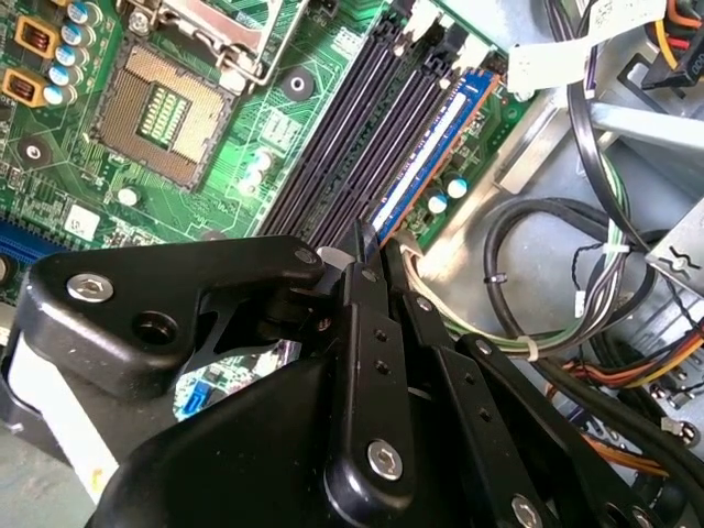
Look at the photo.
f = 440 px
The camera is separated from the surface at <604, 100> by 0.171m.
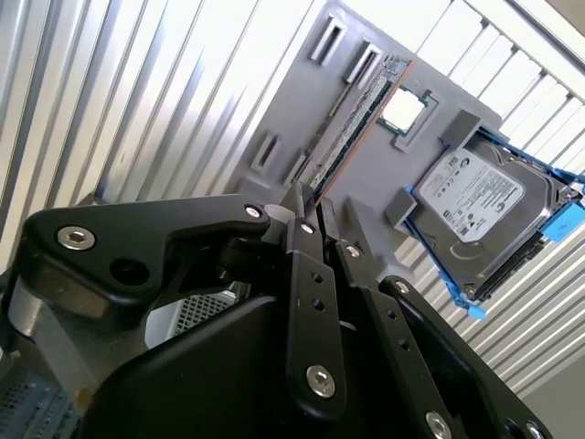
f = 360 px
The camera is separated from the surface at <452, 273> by 0.286m.
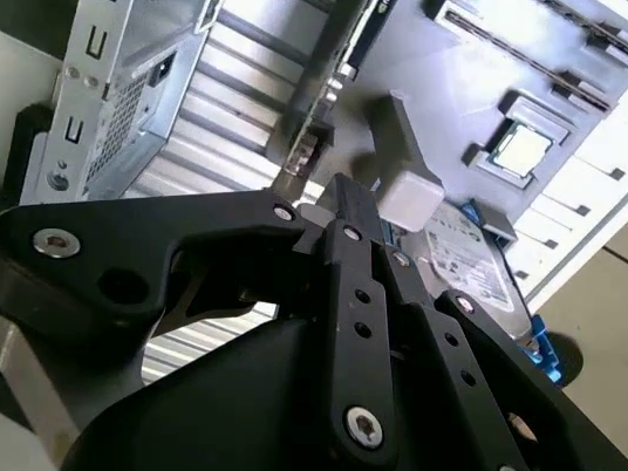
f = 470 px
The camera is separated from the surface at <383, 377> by 0.074m.
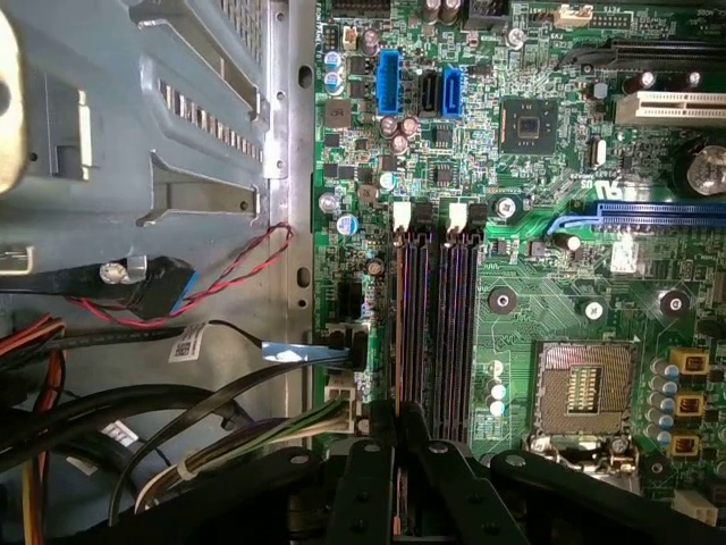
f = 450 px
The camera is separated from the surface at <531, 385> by 0.194m.
